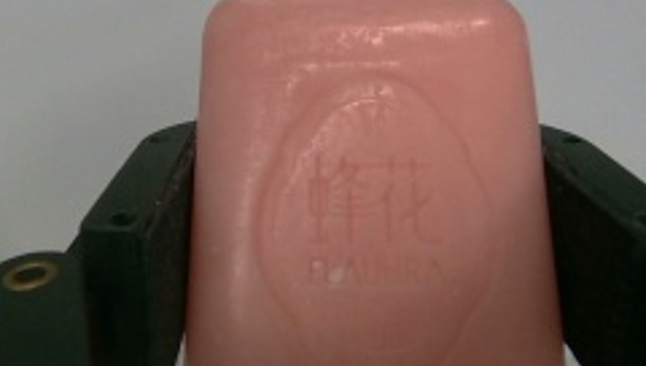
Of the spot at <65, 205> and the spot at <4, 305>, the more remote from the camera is the spot at <65, 205>.
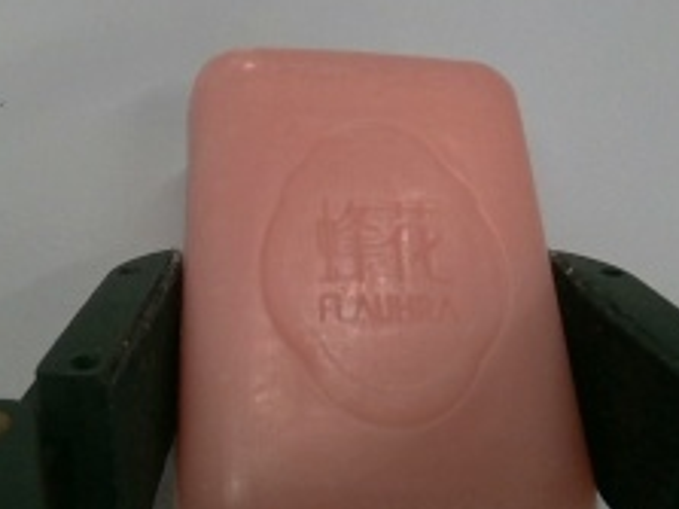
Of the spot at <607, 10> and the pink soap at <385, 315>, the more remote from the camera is the spot at <607, 10>.
